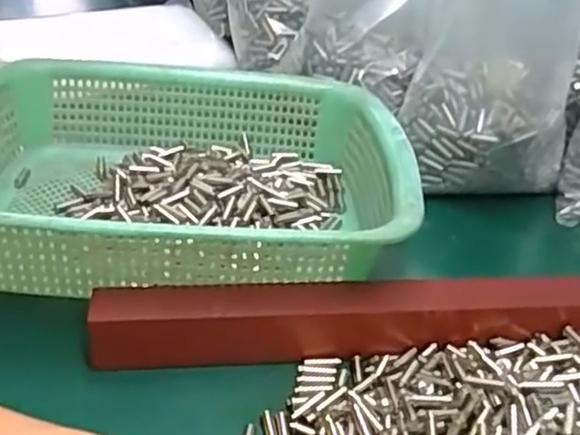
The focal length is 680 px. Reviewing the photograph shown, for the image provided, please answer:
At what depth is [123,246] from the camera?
374 millimetres

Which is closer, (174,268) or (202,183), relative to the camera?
(174,268)

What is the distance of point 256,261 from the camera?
0.382 meters

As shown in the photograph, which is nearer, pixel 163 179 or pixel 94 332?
pixel 94 332

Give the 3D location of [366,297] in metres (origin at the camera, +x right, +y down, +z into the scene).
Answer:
(0.044, 0.045, 0.392)

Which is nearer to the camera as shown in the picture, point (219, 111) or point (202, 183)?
point (202, 183)

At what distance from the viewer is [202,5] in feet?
2.603

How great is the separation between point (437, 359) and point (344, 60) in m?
0.284

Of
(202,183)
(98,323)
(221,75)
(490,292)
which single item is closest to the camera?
(98,323)

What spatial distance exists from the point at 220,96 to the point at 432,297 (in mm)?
248

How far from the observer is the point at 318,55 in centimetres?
56.9

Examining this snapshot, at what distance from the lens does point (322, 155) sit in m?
0.558

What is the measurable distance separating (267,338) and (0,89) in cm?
27.1

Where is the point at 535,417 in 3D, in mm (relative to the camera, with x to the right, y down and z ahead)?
(115, 93, 327)

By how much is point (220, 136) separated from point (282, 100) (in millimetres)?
59

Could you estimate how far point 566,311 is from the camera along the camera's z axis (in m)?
0.409

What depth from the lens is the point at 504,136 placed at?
1.621 feet

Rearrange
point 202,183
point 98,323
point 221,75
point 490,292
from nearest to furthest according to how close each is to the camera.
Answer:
point 98,323 → point 490,292 → point 202,183 → point 221,75

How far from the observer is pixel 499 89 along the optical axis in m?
0.524

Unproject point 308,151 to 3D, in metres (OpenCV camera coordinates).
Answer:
(0.015, -0.055, 0.559)

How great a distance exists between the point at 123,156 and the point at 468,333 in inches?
11.60

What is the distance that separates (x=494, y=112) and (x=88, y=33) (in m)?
0.457

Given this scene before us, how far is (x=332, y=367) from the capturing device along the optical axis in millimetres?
392
